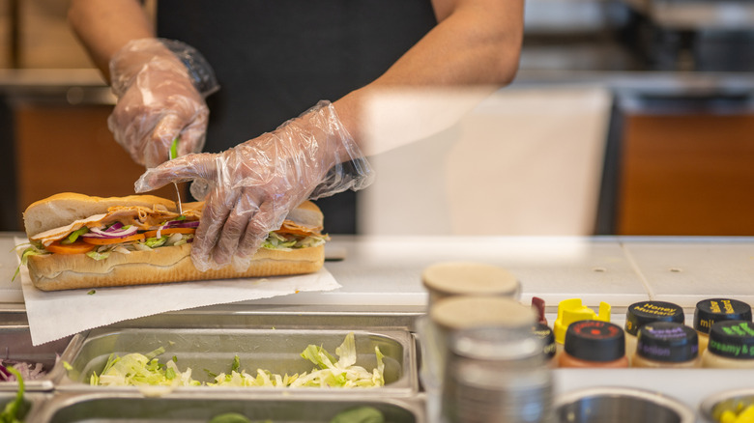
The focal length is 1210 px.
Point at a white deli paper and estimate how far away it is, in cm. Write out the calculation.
Position in the image: (146, 299)
Edge pixels: (27, 314), (334, 279)
Size in pixels = √((334 - 27)² + (314 - 279)²) = 309 px
True size ≈ 29.6 cm
Depth = focal length × true size / size in pixels = 1210 × 29.6 / 309 = 115.9 cm
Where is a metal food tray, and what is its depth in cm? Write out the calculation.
Position in the image: (241, 346)
Edge pixels: (64, 354), (415, 357)
Size in pixels = √((415 - 64)² + (357 - 354)²) = 351 px
True size ≈ 32.5 cm
Depth = focal length × true size / size in pixels = 1210 × 32.5 / 351 = 112.0 cm
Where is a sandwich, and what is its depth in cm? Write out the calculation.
Position in the image: (149, 241)
Edge pixels: (30, 241), (323, 244)
Size in pixels = √((323 - 30)² + (244 - 241)²) = 293 px
True size ≈ 29.0 cm
Depth = focal length × true size / size in pixels = 1210 × 29.0 / 293 = 119.8 cm
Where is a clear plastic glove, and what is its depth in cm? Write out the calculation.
Position in the image: (263, 183)
Edge pixels: (137, 190), (352, 140)
Size in pixels = √((352 - 137)² + (190 - 140)²) = 221 px
True size ≈ 21.5 cm
Depth = focal length × true size / size in pixels = 1210 × 21.5 / 221 = 117.7 cm
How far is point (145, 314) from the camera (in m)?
1.124
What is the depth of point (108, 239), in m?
1.186
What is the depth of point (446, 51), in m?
1.324
